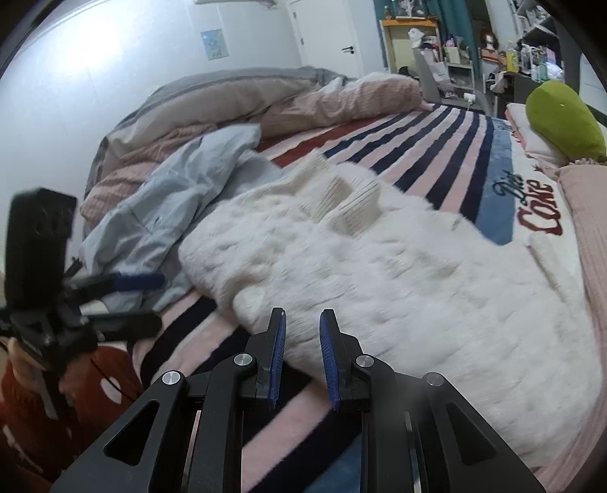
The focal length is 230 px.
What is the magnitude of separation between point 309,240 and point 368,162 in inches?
13.32

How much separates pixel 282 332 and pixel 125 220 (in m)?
0.312

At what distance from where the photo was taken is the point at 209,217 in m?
0.273

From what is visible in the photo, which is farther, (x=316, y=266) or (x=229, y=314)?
(x=229, y=314)

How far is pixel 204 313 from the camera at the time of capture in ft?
0.844

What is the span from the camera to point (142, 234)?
28.3 centimetres

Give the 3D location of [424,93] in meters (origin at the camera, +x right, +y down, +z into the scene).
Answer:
(0.926, -1.207, 1.207)

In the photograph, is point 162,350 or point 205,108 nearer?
point 162,350

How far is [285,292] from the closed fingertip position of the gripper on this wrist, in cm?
5.0

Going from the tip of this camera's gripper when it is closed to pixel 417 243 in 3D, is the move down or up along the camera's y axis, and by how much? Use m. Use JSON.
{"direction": "up", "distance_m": 0.049}

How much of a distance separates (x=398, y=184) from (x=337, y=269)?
0.277m

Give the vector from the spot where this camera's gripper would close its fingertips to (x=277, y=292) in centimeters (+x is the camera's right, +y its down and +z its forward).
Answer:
(-1.7, -0.9, 5.0)

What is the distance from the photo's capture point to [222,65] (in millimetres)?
1896

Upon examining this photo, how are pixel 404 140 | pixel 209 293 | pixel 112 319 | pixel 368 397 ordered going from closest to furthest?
pixel 368 397 → pixel 112 319 → pixel 209 293 → pixel 404 140

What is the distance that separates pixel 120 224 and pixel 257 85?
0.526m

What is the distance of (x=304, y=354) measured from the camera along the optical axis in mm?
151

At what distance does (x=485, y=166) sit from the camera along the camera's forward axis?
0.374 m

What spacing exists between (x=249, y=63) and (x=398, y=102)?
2.521 metres

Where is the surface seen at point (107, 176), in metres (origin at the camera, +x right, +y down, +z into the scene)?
(-0.471, -0.201, 0.406)

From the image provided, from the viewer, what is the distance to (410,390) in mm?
65

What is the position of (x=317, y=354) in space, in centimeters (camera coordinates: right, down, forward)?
(1.3, 6.4, 14.6)

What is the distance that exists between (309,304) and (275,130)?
0.658m

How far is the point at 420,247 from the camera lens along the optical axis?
0.605ft

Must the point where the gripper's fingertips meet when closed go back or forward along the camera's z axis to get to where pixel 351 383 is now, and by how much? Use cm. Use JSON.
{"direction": "back", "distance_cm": 5.9}

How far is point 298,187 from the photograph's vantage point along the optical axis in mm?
301

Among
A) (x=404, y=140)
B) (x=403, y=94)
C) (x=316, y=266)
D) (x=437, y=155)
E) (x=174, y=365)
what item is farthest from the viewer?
(x=403, y=94)

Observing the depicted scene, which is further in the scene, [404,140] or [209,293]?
[404,140]
